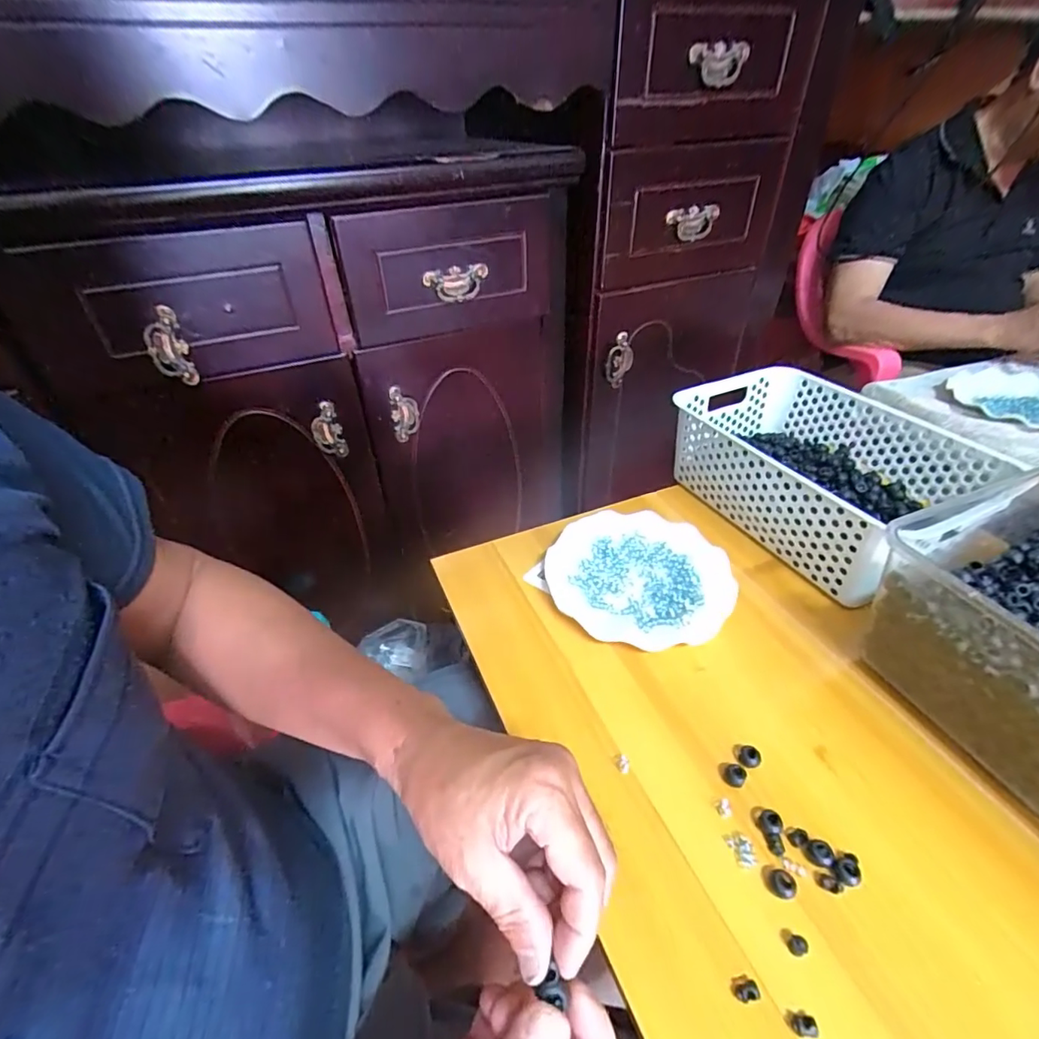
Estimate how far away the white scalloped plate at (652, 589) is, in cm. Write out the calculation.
Opposite edges: (544, 581), (736, 581)
True size ≈ 19.9 cm
Size in the image = 736 - 544 = 192 px
Focal length ≈ 520 px
Distance from the camera = focal length × true size / size in the image = 520 × 19.9 / 192 = 53.9 cm
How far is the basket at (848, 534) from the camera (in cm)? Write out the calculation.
Opposite edges: (673, 398), (1022, 469)
True size ≈ 41.3 cm
Size in the image = √((1022 - 673)² + (469 - 398)²) = 356 px
Distance from the camera = focal length × true size / size in the image = 520 × 41.3 / 356 = 60.3 cm
